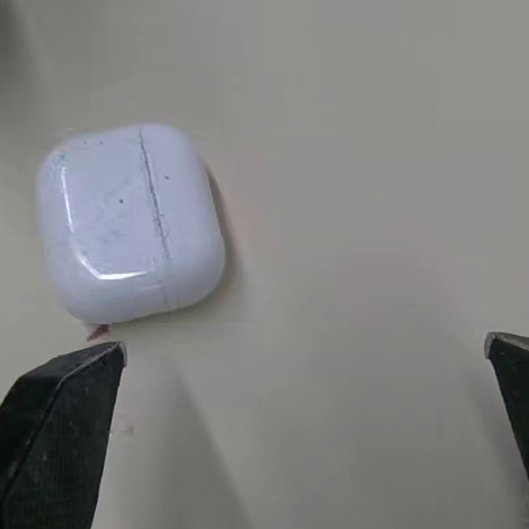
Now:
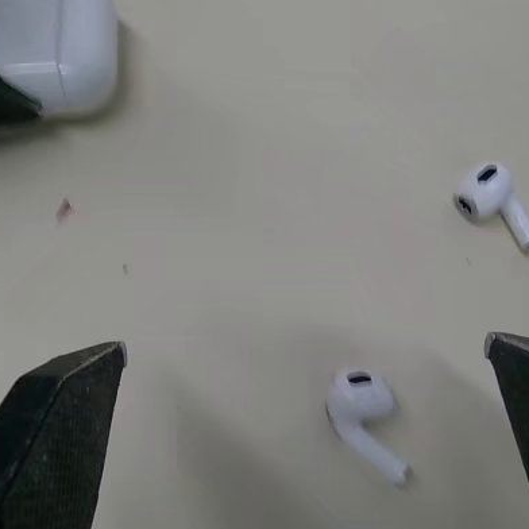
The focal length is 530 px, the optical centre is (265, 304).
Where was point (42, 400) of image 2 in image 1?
on the gripper
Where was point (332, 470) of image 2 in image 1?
out of view
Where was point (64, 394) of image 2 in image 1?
on the gripper
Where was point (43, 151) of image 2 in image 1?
hidden
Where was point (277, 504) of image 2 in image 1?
out of view
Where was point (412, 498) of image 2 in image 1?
out of view
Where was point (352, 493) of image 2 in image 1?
out of view
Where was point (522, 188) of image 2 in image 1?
out of view
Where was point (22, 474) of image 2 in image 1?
on the gripper
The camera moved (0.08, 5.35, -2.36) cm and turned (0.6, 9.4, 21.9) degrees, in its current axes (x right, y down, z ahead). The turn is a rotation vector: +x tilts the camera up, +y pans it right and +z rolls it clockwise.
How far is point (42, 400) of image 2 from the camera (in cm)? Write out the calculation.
In image 1: it moves with the camera, so can't triangulate
Estimated depth ≈ 7.0 cm
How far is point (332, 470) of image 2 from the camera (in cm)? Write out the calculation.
In image 1: out of view, so can't triangulate
Estimated depth ≈ 13.4 cm
